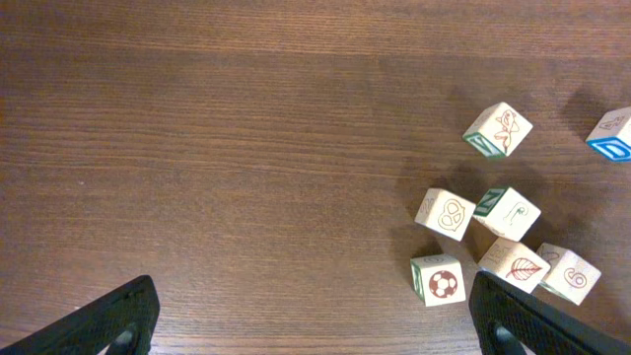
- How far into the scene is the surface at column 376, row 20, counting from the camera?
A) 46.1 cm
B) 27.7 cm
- B
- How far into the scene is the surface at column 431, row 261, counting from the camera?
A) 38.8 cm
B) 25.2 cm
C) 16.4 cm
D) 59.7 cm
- B
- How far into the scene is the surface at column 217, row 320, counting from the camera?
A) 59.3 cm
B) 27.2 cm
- B
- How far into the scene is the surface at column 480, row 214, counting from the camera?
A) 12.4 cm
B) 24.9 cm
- B
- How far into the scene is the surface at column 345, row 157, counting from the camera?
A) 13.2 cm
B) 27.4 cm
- B
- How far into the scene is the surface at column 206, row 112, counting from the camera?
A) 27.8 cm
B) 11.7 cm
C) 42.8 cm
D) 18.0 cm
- A
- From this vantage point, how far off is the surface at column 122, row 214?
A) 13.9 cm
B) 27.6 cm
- B
